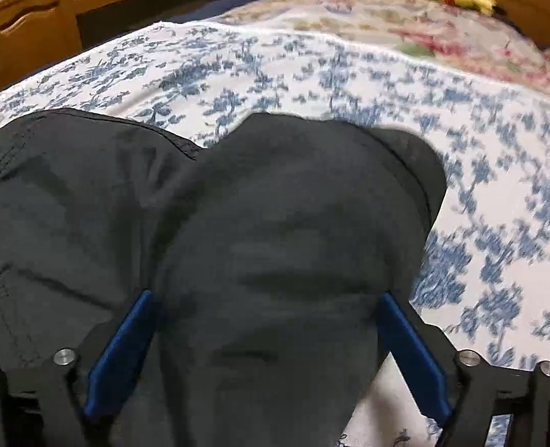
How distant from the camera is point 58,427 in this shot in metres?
0.045

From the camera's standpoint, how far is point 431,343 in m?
0.080

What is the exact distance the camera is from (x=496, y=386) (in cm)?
5.8

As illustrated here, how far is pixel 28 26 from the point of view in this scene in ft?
1.968

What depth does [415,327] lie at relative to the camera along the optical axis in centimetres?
8.8

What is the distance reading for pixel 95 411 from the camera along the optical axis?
5.6cm

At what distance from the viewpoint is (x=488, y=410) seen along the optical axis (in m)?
0.051

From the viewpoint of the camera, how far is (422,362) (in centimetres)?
7.6
